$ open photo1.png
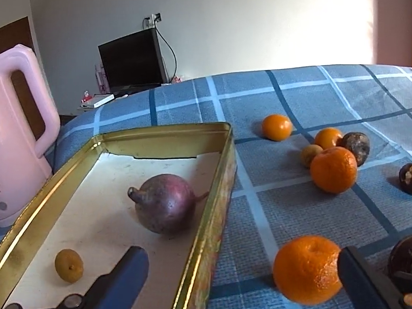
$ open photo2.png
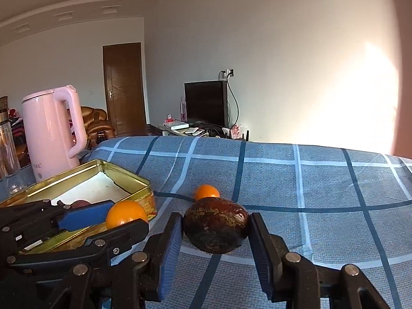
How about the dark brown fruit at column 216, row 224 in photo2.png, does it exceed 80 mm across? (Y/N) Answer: N
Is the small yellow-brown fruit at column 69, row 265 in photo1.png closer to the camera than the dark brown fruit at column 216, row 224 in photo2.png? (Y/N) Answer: N
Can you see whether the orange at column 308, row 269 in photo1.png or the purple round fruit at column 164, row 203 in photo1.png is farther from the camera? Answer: The purple round fruit
